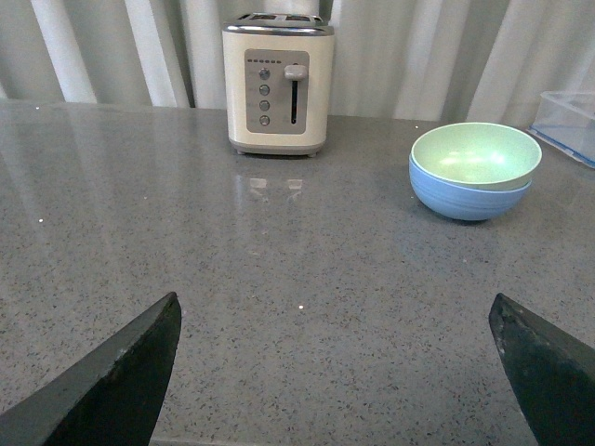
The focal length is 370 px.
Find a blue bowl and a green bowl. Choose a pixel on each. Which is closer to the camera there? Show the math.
Blue bowl: at (451, 200), depth ≈ 38.6 cm
Green bowl: at (476, 155), depth ≈ 46.2 cm
Depths: 38.6 < 46.2
Closer to the camera: blue bowl
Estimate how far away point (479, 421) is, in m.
0.224
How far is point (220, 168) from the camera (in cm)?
53.4
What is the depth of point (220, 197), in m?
0.460
